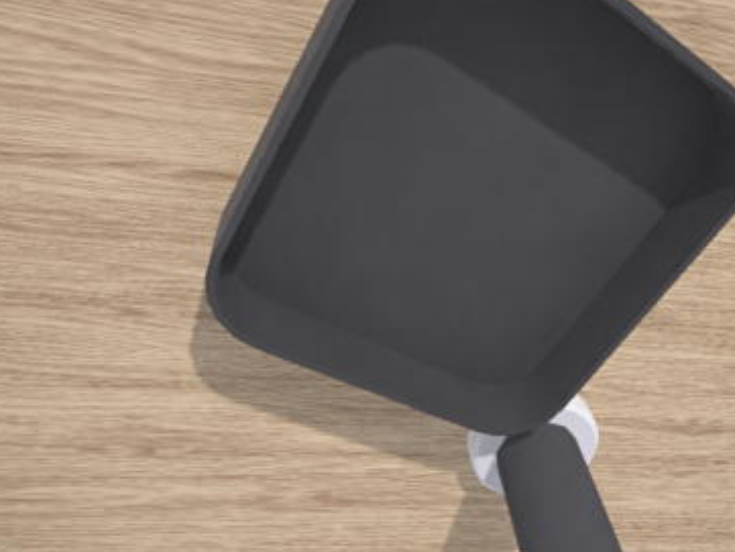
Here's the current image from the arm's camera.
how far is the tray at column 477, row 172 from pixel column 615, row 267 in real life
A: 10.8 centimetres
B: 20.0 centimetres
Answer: A
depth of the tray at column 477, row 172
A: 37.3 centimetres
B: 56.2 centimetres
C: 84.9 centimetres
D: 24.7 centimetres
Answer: A
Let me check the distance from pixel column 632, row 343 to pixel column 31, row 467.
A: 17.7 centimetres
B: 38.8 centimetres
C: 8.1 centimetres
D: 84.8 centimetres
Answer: B
